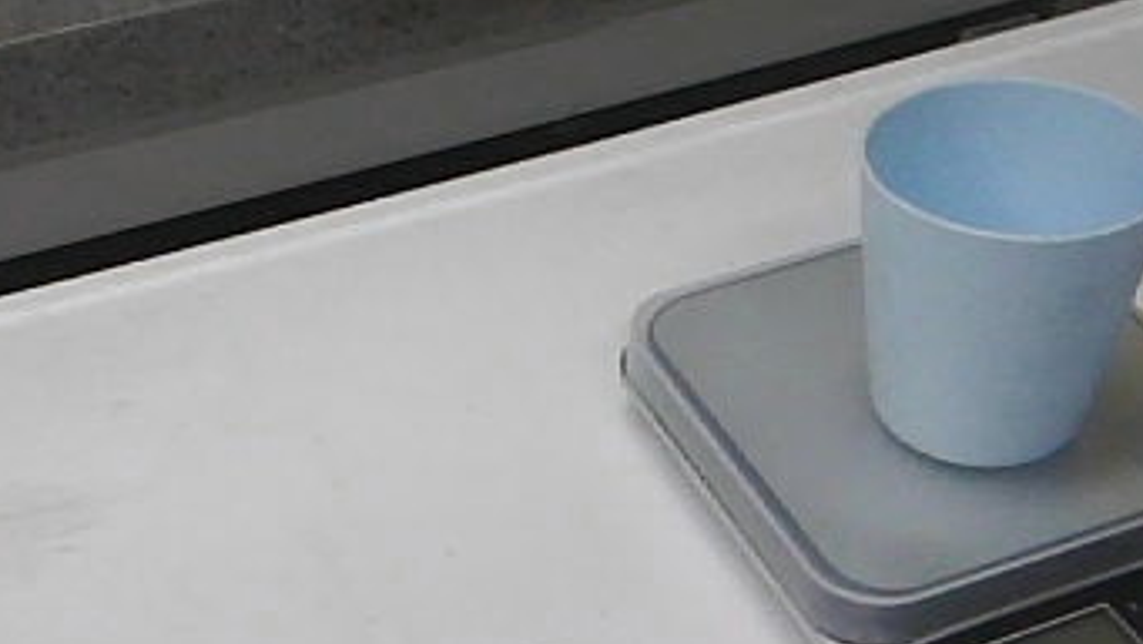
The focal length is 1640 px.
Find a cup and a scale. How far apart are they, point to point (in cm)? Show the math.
Cup: pixel (1017, 192), depth ≈ 44.7 cm
Scale: pixel (1137, 612), depth ≈ 42.5 cm
Offset in the image plane ≈ 11.4 cm
Depth offset = 44.7 − 42.5 = 2.2 cm
Distance = √(offset in the image plane² + depth offset²) = √(11.4² + 2.2²) = 11.6 cm
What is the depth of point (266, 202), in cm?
63.5
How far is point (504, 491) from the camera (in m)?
0.507
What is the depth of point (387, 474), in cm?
51.6
